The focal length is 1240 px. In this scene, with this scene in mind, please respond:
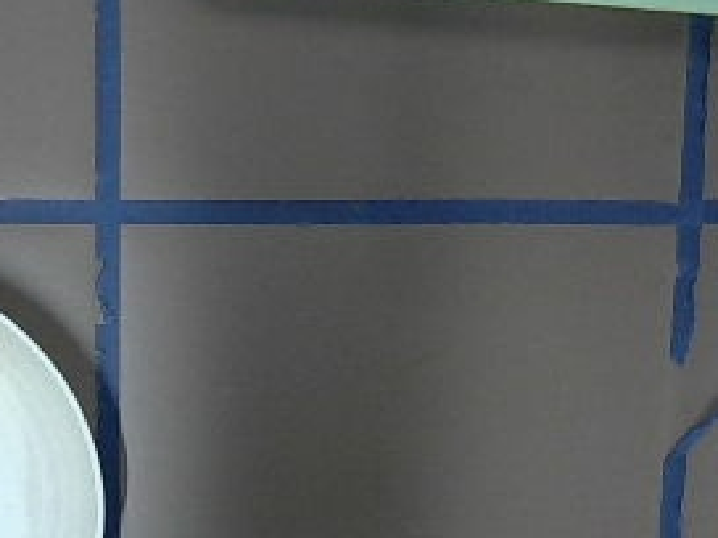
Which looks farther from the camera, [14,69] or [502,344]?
[502,344]

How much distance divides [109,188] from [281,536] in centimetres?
15.9

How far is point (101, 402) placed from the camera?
493 mm

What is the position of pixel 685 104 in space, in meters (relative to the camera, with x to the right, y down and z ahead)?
(0.129, -0.065, 0.512)

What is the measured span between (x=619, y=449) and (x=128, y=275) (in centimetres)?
21.4

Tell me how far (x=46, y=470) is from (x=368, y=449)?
13.2cm

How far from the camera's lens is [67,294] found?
488 millimetres

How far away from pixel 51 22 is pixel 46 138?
4.5 cm

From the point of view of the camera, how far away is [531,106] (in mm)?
504

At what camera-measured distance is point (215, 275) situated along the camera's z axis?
49.4cm

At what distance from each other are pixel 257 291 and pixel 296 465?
2.91 inches

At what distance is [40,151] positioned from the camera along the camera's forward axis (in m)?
0.481

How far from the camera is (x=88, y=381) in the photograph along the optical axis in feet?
1.614

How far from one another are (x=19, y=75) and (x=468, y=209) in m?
0.185

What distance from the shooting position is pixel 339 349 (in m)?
0.502

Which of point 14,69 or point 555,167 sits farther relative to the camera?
point 555,167

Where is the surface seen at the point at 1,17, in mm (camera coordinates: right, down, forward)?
(-139, -98, 474)

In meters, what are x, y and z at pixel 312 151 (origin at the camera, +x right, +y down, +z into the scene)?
(-0.019, -0.046, 0.494)

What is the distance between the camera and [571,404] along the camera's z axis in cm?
51.6

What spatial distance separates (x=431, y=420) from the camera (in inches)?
20.05
